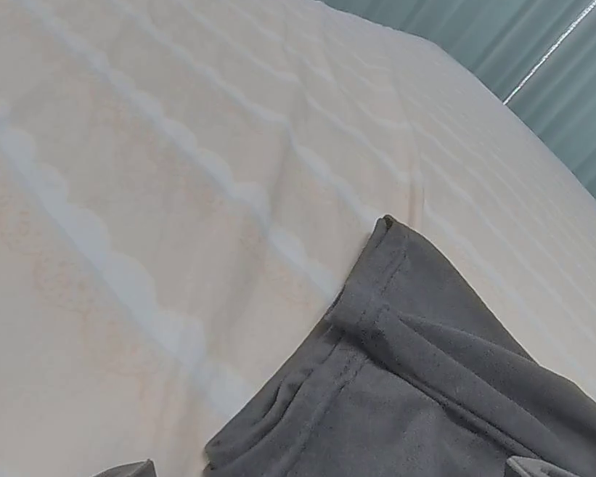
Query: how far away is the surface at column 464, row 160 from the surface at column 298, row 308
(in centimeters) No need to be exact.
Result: 35
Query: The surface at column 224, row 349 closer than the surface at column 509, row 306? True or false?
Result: true
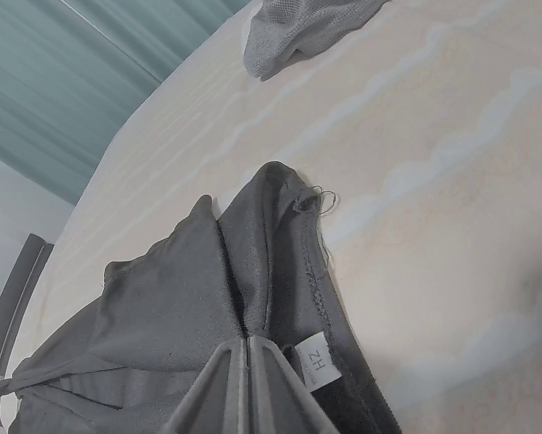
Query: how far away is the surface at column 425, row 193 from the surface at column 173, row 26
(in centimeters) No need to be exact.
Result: 159
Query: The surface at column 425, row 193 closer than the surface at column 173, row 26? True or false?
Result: true
